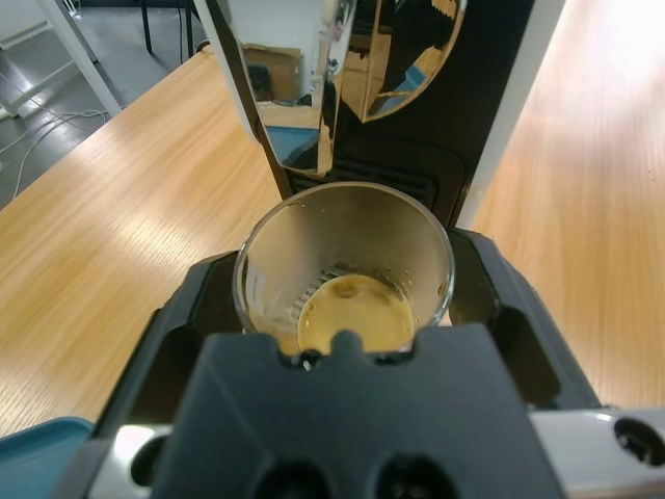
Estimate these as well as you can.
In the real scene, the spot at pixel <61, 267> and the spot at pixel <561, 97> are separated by 0.498 meters, point to point.
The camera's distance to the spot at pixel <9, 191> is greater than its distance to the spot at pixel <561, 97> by 1.169 meters.
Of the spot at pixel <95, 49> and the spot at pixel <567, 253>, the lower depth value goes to the spot at pixel <567, 253>.
